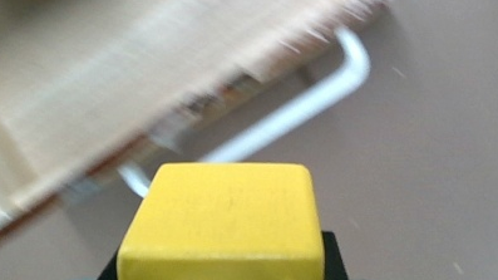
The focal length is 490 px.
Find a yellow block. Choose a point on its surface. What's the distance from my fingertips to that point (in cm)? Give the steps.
Where the fingertips would meet: pixel (234, 258), depth ≈ 16.4 cm
Yellow block: pixel (222, 255), depth ≈ 11.4 cm
Ahead = object depth − fingertip depth = 11.4 − 16.4 = -5.0 cm
Right of the fingertips ≈ 0.0 cm
Down from the fingertips ≈ -1.9 cm
Distance = √(ahead² + right² + down²) = √((-5.0)² + 0.0² + (-1.9)²) = 5.3 cm
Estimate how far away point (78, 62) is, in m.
0.36
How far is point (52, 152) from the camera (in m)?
0.36
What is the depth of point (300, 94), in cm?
44.9
